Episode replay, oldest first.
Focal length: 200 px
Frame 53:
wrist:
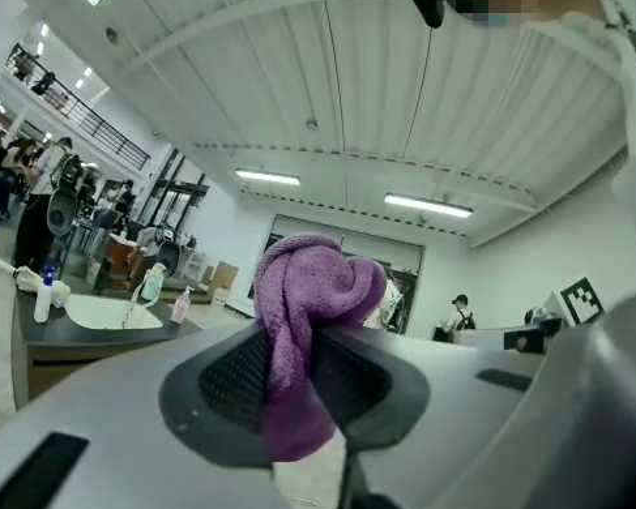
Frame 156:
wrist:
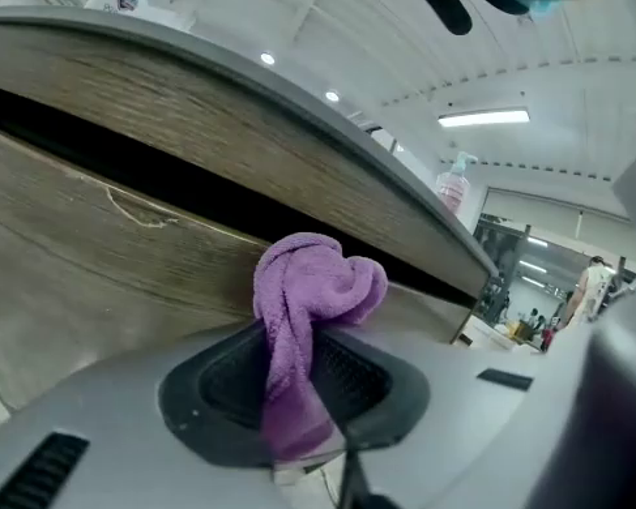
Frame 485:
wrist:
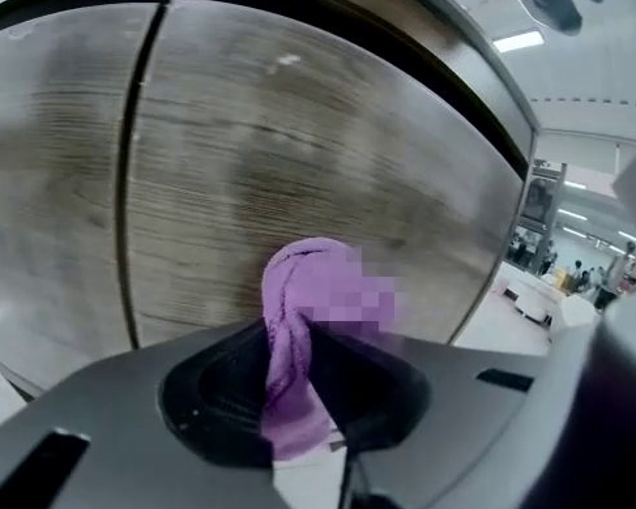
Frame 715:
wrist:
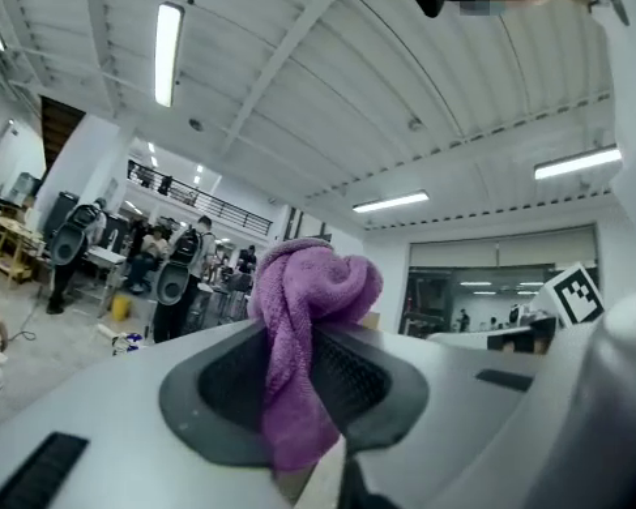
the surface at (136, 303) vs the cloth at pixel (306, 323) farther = surface at (136, 303)
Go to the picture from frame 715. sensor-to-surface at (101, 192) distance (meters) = 1.65
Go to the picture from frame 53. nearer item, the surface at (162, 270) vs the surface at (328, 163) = surface at (162, 270)
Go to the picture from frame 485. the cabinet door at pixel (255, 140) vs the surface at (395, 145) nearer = cabinet door at pixel (255, 140)
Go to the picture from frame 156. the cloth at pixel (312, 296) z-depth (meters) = 0.10
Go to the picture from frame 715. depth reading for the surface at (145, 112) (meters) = 1.73
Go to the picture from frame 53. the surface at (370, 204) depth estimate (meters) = 3.67
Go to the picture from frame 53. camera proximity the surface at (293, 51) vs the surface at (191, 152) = surface at (293, 51)
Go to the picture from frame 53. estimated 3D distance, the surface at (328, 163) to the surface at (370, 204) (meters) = 1.48
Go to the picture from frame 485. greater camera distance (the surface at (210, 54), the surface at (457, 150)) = surface at (457, 150)
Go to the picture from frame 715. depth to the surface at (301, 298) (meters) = 0.10
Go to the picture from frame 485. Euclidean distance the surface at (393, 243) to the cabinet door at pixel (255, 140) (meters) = 0.11
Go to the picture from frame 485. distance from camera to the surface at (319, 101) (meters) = 0.09
